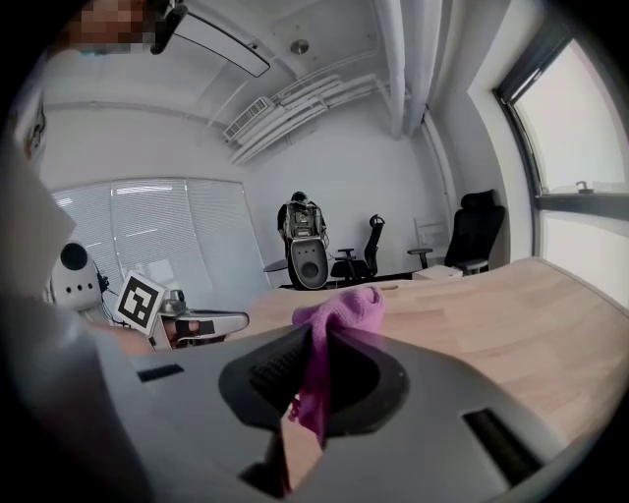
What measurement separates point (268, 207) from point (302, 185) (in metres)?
0.840

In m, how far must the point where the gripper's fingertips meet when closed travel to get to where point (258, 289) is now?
2.896

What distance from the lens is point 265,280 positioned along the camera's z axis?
9.424 ft

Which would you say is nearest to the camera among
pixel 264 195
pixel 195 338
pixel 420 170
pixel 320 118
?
pixel 195 338

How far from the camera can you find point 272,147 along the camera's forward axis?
8.242ft

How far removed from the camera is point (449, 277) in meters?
0.807

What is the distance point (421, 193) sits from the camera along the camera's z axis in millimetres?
1675

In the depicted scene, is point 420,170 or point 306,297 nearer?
point 306,297

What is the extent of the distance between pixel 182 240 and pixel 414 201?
3.255m

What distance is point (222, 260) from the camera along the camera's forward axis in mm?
2177

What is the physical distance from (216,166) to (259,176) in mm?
866

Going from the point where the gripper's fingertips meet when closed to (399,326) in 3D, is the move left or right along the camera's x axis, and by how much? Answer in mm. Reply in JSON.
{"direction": "right", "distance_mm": 209}

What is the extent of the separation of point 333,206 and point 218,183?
6.797 feet

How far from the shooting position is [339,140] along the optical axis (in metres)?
1.982

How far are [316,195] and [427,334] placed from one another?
2.368m

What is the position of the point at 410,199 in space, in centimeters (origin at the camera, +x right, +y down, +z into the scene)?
(126.3, -70.6, 176.4)

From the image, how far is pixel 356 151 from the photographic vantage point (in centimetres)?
192.6

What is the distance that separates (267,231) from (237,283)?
1178mm

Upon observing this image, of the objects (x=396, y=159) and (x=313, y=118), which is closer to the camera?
(x=396, y=159)

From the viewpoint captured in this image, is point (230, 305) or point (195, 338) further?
point (230, 305)

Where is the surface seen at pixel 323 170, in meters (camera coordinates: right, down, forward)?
(0.109, -1.305, 2.202)

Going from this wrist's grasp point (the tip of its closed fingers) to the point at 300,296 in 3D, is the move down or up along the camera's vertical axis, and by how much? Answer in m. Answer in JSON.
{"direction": "down", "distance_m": 0.161}

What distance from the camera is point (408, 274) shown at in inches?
78.03

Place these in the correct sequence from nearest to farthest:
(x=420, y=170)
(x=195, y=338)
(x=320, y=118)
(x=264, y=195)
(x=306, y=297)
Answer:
(x=195, y=338) → (x=306, y=297) → (x=420, y=170) → (x=320, y=118) → (x=264, y=195)

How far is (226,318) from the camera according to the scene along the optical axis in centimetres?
17.5

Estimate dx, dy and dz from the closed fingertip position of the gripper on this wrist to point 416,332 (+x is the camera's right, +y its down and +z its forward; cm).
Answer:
(23.2, 13.0, 17.0)

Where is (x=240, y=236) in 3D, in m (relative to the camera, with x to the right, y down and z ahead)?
(-1.398, -0.287, 2.530)
